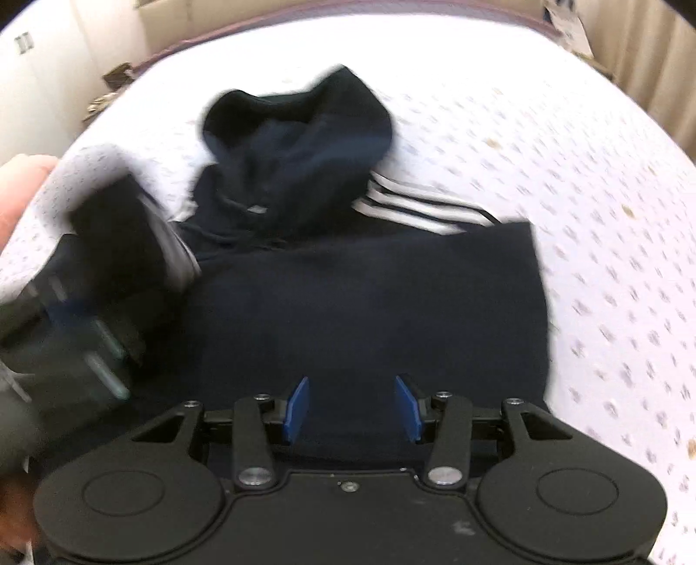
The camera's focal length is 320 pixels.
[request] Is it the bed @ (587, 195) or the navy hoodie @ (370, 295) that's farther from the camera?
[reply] bed
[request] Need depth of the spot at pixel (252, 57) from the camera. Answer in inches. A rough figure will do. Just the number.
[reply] 27
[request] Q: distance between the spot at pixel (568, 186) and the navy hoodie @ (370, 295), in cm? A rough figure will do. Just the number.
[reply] 30
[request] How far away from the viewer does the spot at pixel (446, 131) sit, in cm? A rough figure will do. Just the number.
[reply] 38
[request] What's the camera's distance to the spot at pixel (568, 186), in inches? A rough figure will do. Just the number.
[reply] 13
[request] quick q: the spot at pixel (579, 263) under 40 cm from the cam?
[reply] yes
